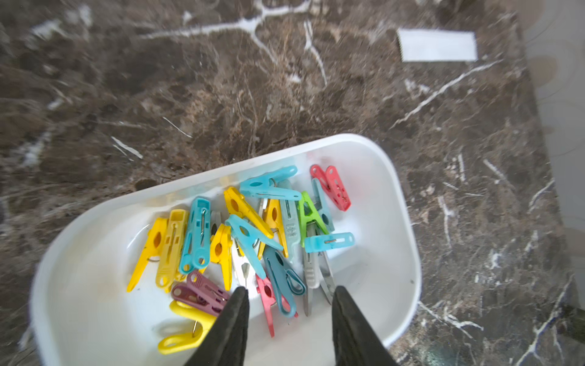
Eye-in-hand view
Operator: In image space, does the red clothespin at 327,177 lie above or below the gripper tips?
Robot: Above.
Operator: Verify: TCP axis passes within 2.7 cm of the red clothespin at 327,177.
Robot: No.
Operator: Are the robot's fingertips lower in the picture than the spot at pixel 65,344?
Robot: No.
